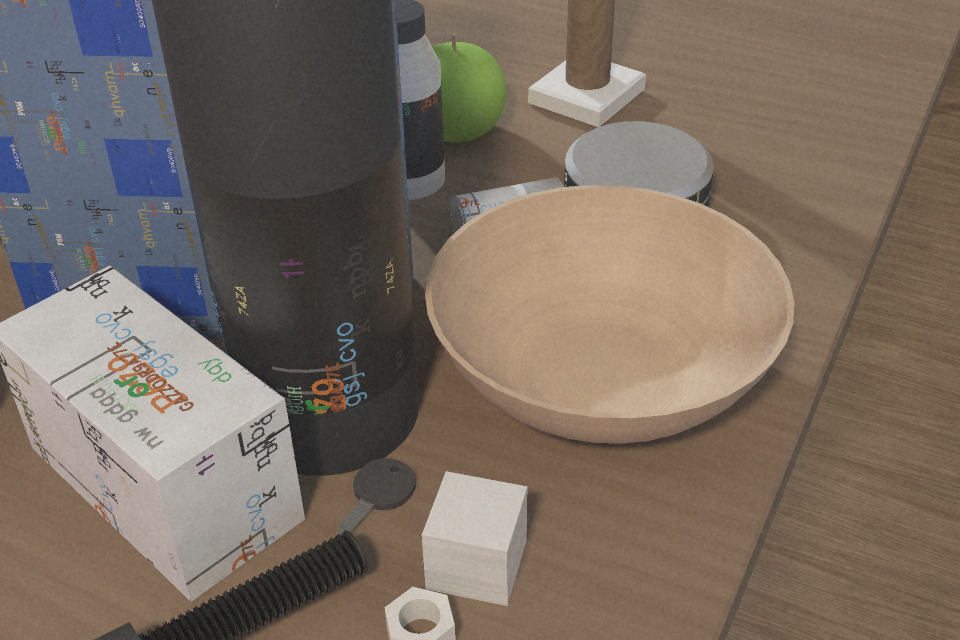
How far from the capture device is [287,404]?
21.00 inches

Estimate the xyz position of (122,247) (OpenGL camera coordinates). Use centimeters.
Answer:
(-17.6, 3.6, -59.9)

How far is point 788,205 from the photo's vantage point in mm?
719

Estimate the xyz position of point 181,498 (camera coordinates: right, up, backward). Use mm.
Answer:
(-116, -70, -474)

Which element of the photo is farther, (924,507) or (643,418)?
(924,507)

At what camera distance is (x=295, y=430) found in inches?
21.39

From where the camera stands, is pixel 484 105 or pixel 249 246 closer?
pixel 249 246

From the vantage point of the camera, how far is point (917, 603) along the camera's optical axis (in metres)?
1.567

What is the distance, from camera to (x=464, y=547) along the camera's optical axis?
487 mm

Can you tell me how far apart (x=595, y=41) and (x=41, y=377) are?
42.1 cm

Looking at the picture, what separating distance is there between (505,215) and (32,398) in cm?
24.6

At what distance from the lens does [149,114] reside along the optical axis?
0.548 metres

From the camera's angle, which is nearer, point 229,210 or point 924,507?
point 229,210

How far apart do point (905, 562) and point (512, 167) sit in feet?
3.620

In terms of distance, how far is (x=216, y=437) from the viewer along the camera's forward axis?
475 millimetres

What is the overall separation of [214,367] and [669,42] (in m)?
0.494

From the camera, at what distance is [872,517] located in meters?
1.677
